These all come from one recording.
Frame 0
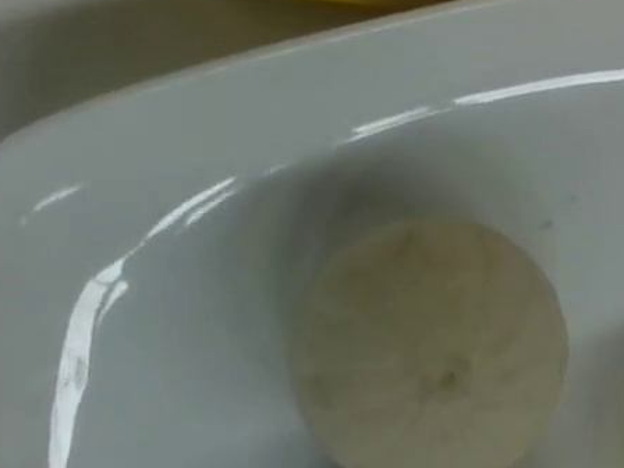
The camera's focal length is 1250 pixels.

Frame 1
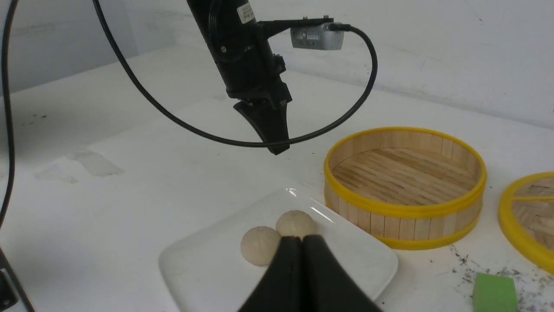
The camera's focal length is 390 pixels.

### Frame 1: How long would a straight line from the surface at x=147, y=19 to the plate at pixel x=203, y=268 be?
approximately 1.284 metres

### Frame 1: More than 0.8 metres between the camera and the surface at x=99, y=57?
yes

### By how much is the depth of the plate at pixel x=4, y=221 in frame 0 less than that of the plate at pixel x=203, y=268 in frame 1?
0.280 metres

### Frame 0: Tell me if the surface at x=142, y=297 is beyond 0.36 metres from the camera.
no

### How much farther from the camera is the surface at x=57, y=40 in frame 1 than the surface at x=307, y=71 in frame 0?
1.061 metres

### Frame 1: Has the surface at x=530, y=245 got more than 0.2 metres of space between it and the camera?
yes

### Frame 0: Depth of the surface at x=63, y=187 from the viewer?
approximately 0.233 metres

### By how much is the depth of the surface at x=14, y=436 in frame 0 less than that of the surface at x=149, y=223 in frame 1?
0.374 metres

